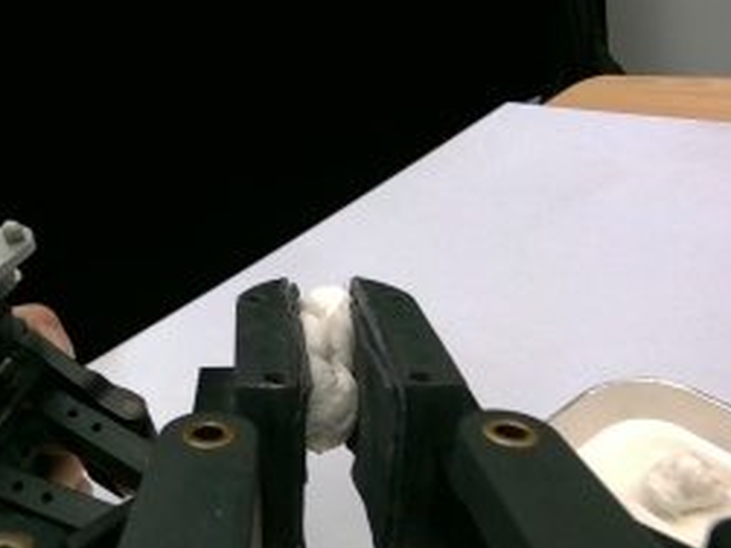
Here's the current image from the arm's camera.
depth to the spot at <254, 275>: 21.4 inches
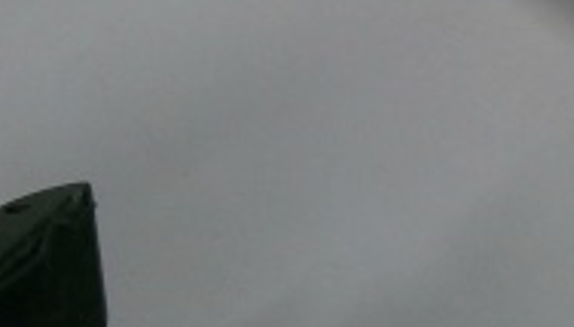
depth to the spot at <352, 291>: 5.5 inches
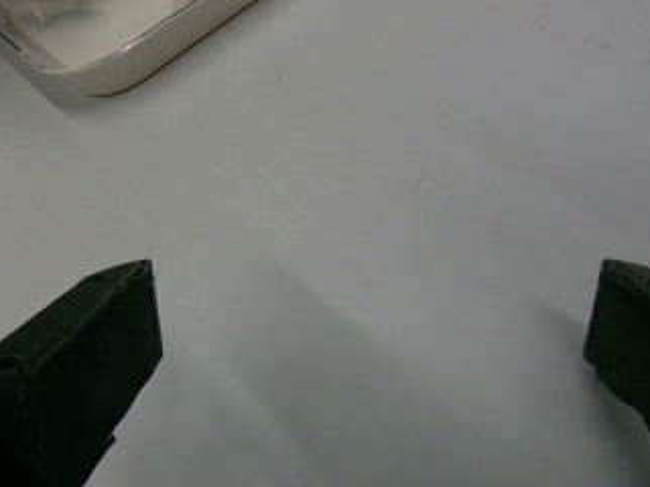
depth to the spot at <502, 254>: 4.5 inches
